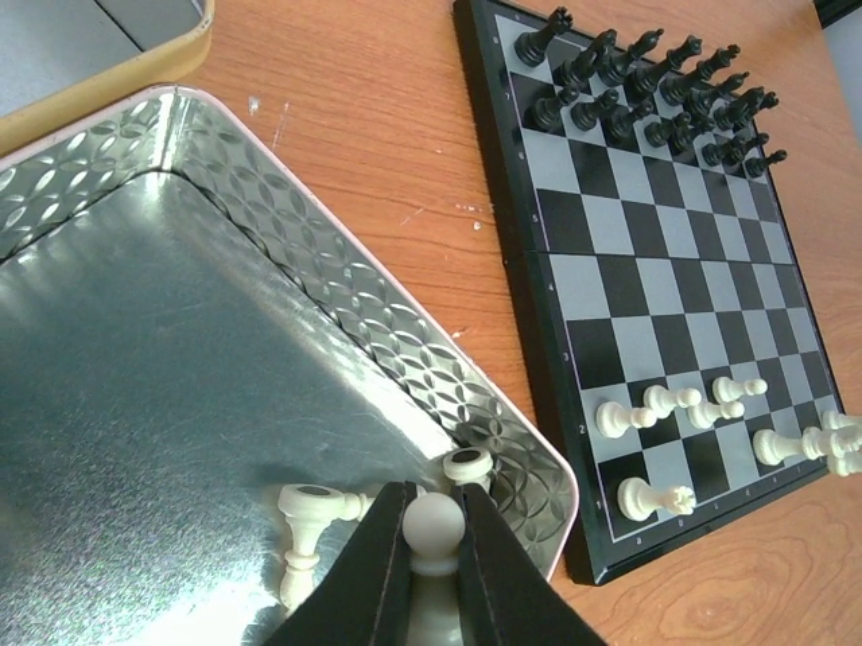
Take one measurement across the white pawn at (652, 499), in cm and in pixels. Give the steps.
True size ≈ 3.0 cm
Endpoints: (618, 499), (695, 499)
Size in pixels = 695 − 618 = 77 px
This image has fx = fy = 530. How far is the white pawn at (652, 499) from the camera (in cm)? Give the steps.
Depth = focal length × true size / size in pixels = 530 × 3.0 / 77 = 20.6 cm
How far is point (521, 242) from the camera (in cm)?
23.8
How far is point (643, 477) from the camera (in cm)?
23.8
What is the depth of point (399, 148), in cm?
23.1
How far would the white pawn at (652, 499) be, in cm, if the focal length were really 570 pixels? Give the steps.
Depth = focal length × true size / size in pixels = 570 × 3.0 / 77 = 22.2 cm
